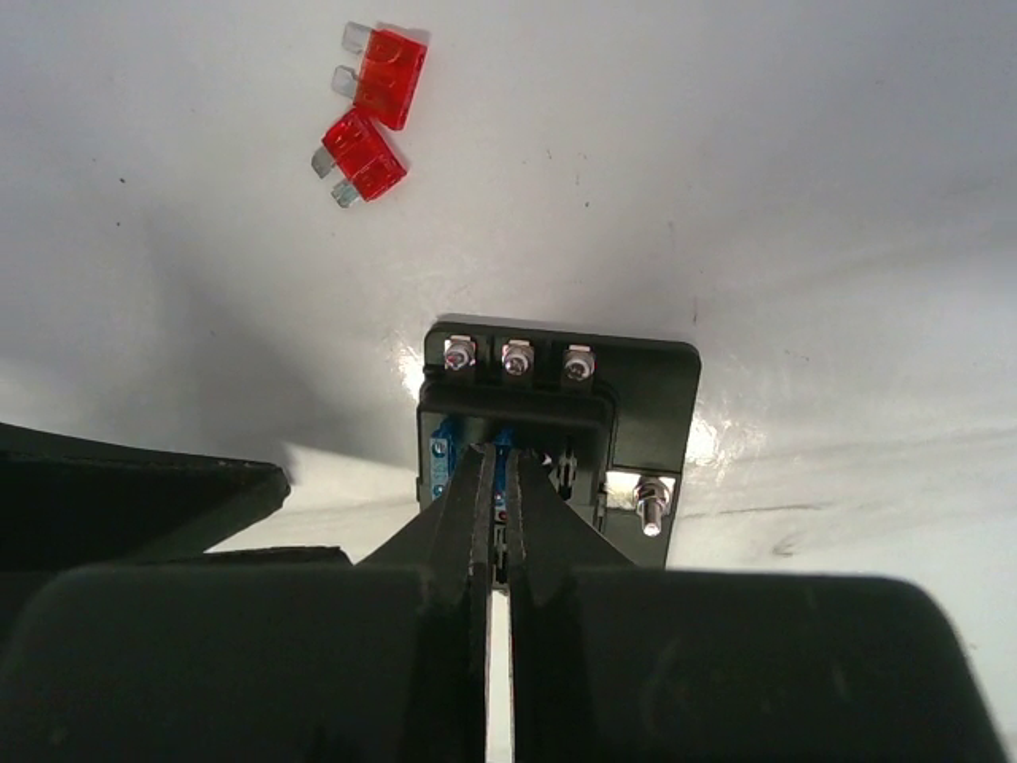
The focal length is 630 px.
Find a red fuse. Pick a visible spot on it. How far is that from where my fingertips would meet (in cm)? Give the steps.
Where the fingertips would meet: at (489, 461), depth ~ 14.9 cm
Red fuse: at (355, 147), depth ~ 14.6 cm
Forward = object depth - fingertip depth = 14.6 - 14.9 = -0.3 cm
Right of the fingertips ~ -3.1 cm
Down from the fingertips ~ -7.4 cm
Straight-line distance = sqrt(forward**2 + right**2 + down**2) = sqrt((-0.3)**2 + (-3.1)**2 + (-7.4)**2) = 8.0 cm
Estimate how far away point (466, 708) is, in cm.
6.2
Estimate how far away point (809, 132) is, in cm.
13.2
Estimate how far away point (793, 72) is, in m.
0.128
